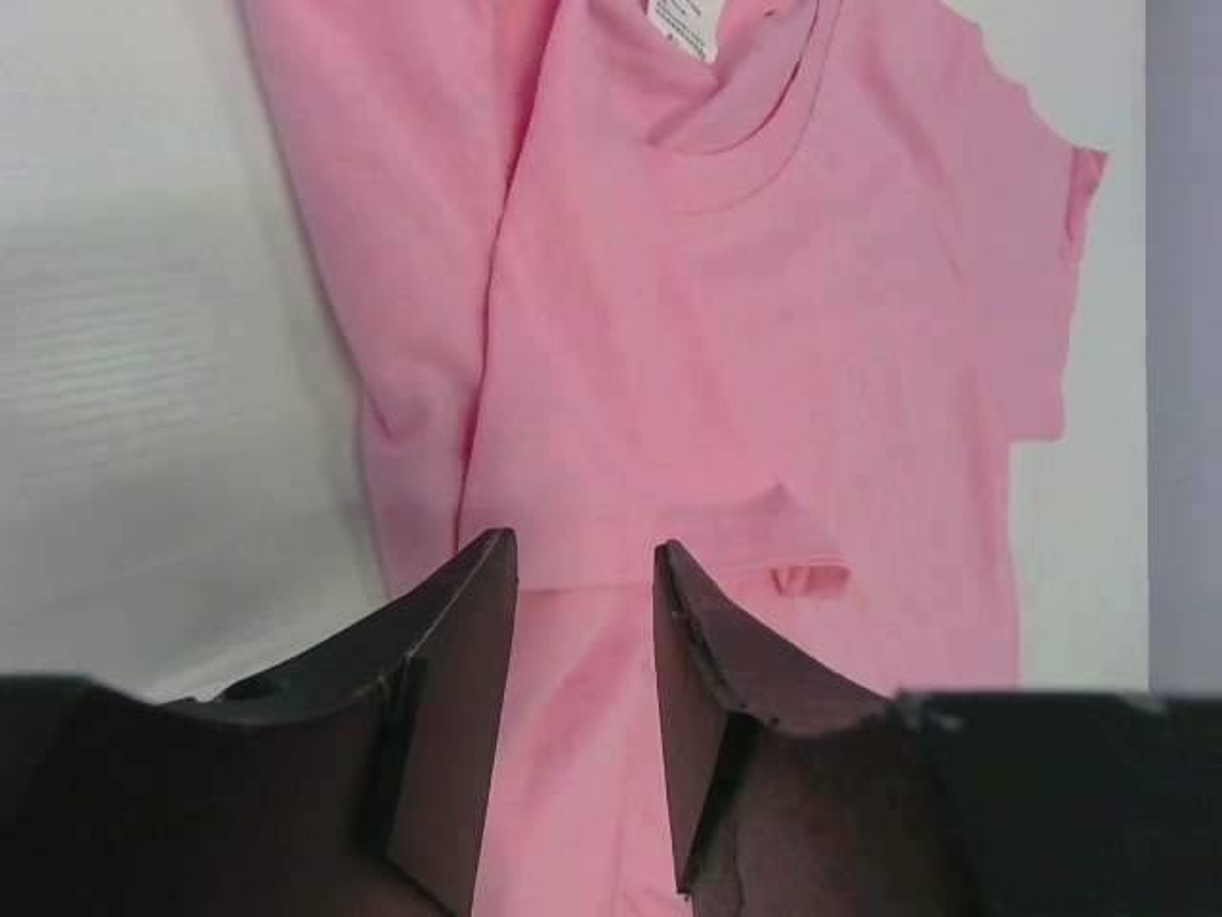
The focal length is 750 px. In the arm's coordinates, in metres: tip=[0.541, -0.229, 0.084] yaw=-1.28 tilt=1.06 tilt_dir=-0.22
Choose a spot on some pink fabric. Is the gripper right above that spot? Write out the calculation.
Pink fabric: at (739, 306)
Spot straight below the gripper: (435, 528)
Gap right in the image ~ 0.117 m
Gap up in the image ~ 0.073 m
Image right, in the arm's axes = (cos(yaw), sin(yaw)) = (cos(-1.28), sin(-1.28)) = (0.287, -0.958)
Image up, in the arm's axes = (-sin(yaw), cos(yaw)) = (0.958, 0.287)
Move = gap right * image right + gap up * image up = 0.117 * (0.287, -0.958) + 0.073 * (0.958, 0.287) = (0.104, -0.091) m
Target = tip + move = (0.541, -0.229) + (0.104, -0.091) = (0.645, -0.320) m
Length of the move = sqrt(0.104**2 + (-0.091)**2) = 0.138 m
Lined up (within 0.02 m)? 0.138 >= 0.02, so no
